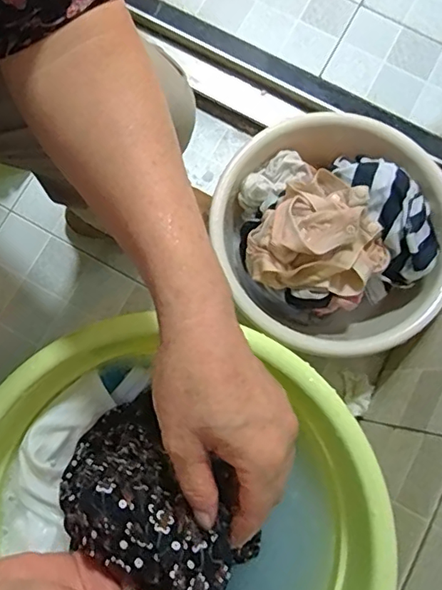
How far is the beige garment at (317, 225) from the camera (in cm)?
65.2
